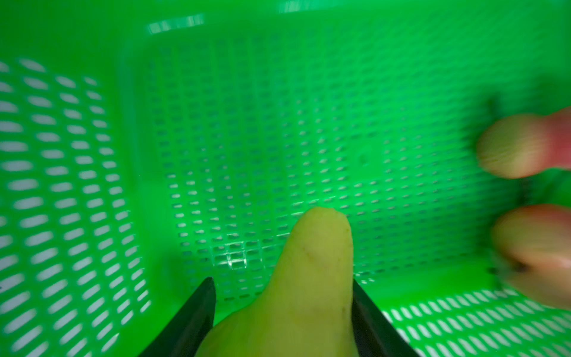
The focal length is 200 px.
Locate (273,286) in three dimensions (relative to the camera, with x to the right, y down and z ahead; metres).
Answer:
(-0.003, 0.037, 0.072)

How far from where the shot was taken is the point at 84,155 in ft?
0.331

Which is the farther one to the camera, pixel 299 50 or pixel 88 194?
pixel 299 50

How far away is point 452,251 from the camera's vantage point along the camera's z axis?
15.5 centimetres

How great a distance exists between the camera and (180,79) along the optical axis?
0.123 meters

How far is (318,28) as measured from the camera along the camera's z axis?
0.125m

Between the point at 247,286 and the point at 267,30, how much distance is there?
0.525ft

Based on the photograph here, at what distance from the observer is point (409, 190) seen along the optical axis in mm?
145

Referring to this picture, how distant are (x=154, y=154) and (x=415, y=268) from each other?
0.201 meters

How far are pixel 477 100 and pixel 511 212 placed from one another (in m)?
0.080

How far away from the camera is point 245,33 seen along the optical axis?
0.402 feet

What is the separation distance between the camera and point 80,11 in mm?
90

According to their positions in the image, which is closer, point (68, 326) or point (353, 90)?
point (68, 326)

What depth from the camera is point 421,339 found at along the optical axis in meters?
0.128

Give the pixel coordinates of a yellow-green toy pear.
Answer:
(311, 253)

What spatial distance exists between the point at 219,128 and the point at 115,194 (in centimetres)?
6.9

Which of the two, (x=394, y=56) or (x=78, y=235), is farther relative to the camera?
(x=394, y=56)

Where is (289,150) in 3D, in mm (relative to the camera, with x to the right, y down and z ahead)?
(6, -16, 135)
